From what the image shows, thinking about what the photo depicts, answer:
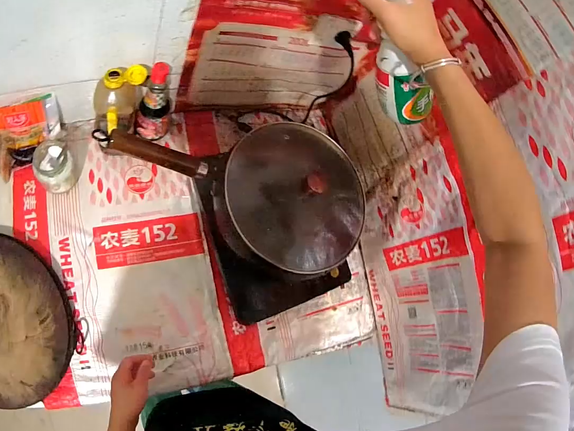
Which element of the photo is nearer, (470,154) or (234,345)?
(470,154)

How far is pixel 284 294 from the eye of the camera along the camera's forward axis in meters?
0.648

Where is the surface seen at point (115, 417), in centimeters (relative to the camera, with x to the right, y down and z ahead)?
(-23.0, 29.2, 35.1)

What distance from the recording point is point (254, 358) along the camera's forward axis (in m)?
0.646

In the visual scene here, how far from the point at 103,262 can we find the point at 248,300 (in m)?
0.297

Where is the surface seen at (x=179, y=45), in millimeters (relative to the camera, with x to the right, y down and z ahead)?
(-176, -296, 489)

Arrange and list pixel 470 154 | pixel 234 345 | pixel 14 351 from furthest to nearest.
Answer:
pixel 234 345 → pixel 14 351 → pixel 470 154

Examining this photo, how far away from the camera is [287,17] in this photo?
0.496 m

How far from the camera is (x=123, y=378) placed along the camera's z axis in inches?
16.05

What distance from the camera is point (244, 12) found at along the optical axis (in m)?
0.456

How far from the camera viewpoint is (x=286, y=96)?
0.777 m

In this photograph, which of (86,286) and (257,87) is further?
(257,87)

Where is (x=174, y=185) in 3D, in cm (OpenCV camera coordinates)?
(-23.8, -6.4, 66.4)

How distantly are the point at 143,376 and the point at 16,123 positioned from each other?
1.717ft

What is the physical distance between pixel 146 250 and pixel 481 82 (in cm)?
69.4

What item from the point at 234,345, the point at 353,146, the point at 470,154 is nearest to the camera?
the point at 470,154

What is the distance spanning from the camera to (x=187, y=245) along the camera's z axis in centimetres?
64.5

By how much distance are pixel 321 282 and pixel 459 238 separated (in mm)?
305

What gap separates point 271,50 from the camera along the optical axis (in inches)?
22.34

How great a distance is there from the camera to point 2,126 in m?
0.431

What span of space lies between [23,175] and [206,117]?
0.445m

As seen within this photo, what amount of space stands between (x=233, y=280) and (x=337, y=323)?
0.964 feet

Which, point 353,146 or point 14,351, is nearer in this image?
point 14,351
